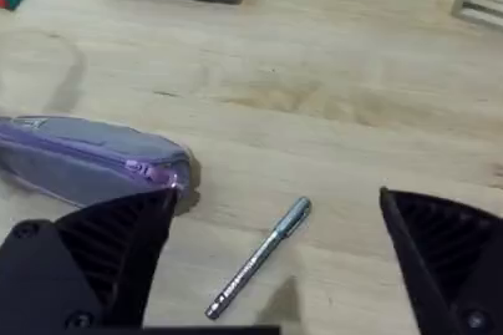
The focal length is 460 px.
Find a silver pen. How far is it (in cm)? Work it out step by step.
Location: (259, 255)
Edge pixels: (208, 318), (309, 199)
Span in the image = √((309 - 208)² + (318 - 199)²) = 156 px
Actual span ≈ 14.2 cm
Distance = focal length · actual span / span in the image = 460 · 14.2 / 156 = 41.9 cm
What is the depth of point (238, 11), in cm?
55.7
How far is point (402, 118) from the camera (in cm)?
47.8
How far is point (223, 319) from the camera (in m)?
0.413
